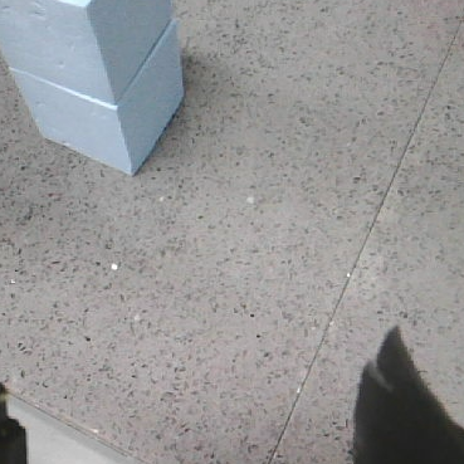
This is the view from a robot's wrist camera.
Q1. How far must I translate sideways so my jaws align with the block near (79, 28) in centimeters? Use a full sentence.
A1. Seen from the wrist camera, the block near (79, 28) is offset from the fingertips by 4.0 cm left.

Q2. How far must you still advance to be level with the block near (79, 28) in centimeters? Use a full sentence.
A2. To be level with the block near (79, 28), the gripper must still advance 16.1 cm.

Q3. In the wrist-mounted camera's picture, how far above or below the tool's aim does the block near (79, 28) appear in centimeters? Use a full sentence.
A3. In the wrist view, the vertical jog that puts the tool tip in line with the block near (79, 28) is 6.8 cm up.

